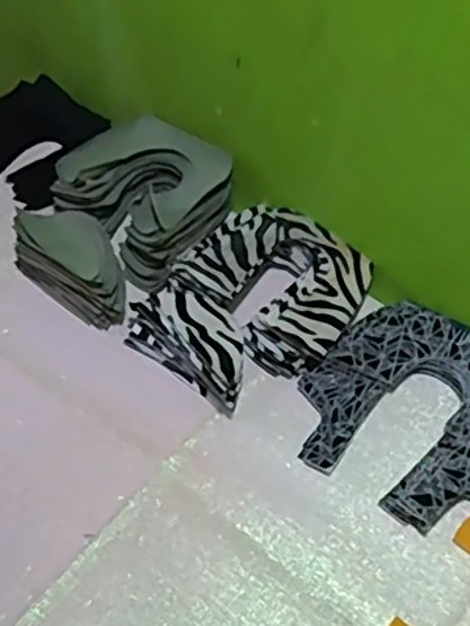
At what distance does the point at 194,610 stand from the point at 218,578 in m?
0.031

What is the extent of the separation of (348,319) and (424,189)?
0.422 ft

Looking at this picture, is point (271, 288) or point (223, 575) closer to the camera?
point (223, 575)

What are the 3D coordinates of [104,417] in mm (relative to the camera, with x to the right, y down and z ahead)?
(-116, 94, 670)

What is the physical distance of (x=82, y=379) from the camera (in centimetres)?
69.7

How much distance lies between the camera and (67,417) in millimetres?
672

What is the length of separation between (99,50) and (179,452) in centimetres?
46.2

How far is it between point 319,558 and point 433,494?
4.07 inches

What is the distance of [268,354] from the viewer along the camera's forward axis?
2.292 ft

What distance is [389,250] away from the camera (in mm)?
734

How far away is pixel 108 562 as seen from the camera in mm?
586

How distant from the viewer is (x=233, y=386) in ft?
2.126

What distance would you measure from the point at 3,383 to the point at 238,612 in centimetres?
30.2

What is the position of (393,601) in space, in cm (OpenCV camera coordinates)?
(12.2, 22.3, 57.4)

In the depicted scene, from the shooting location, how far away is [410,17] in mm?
586

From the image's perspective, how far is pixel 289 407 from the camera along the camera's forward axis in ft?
2.228

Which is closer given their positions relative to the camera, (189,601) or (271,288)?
(189,601)

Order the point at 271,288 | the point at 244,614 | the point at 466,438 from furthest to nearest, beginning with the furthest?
the point at 271,288, the point at 466,438, the point at 244,614

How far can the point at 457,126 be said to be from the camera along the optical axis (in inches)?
24.36

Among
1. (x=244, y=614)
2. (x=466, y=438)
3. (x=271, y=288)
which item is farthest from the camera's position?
(x=271, y=288)

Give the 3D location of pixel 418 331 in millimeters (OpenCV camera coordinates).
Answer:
(166, 19, 708)

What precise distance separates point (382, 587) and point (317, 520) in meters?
0.074
